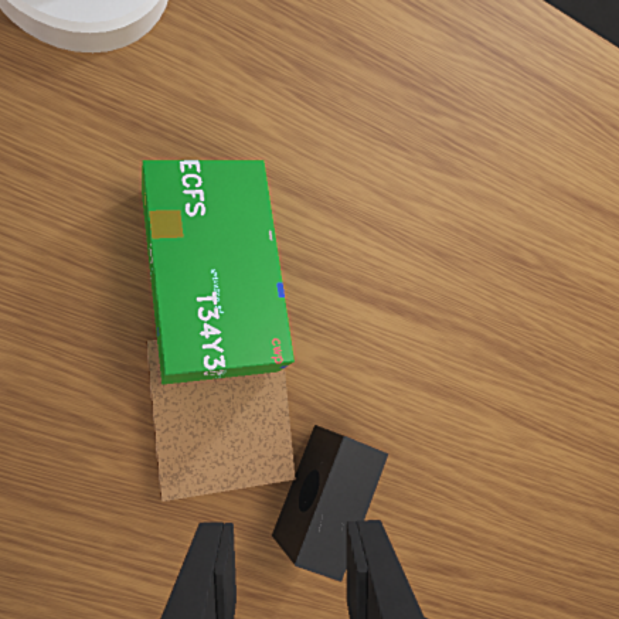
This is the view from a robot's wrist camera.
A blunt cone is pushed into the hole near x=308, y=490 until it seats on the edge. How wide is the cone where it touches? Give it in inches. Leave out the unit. 0.8
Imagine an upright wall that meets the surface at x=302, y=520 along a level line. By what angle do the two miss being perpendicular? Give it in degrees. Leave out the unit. 90
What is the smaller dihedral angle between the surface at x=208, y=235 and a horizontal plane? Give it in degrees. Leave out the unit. 11
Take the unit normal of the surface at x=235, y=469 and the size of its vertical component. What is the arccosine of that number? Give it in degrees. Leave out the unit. 0
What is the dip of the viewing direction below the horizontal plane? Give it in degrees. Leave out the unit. 71
